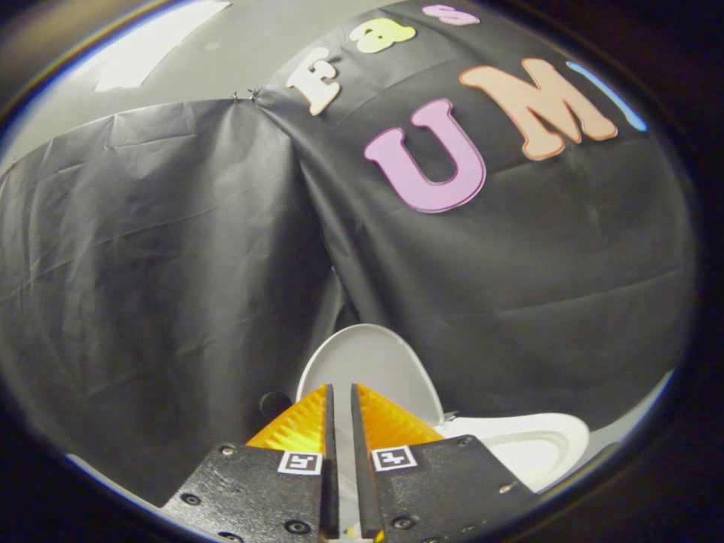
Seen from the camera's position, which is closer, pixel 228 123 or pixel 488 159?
pixel 488 159

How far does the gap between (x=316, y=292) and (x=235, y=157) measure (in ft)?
2.260

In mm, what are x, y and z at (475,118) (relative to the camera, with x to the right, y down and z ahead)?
(279, -416, 410)

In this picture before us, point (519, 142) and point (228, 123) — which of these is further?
point (228, 123)

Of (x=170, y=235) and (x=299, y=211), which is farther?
(x=299, y=211)

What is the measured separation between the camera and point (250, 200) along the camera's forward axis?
0.733 m

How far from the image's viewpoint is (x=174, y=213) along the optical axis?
1.884 feet

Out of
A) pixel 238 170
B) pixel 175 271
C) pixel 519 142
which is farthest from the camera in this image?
pixel 238 170

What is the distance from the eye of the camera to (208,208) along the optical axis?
2.112 feet

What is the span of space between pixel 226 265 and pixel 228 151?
0.568 m

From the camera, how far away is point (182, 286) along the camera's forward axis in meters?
0.535

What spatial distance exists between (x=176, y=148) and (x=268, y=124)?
0.473 m

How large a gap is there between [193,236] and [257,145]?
55.4cm

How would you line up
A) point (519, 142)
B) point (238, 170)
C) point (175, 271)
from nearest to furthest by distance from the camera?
point (519, 142) < point (175, 271) < point (238, 170)

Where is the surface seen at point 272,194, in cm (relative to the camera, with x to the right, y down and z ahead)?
(-31.2, -31.8, 78.2)

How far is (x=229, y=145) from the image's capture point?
2.484 ft

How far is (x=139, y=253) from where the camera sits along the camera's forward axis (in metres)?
0.482

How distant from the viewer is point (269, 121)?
908 millimetres

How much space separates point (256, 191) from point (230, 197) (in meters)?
0.101

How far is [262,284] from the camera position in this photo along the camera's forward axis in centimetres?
66.7

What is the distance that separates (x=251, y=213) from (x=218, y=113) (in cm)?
75.8

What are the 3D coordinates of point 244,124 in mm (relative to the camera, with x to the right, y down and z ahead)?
(-530, -806, 832)

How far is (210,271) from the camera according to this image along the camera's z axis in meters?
0.593
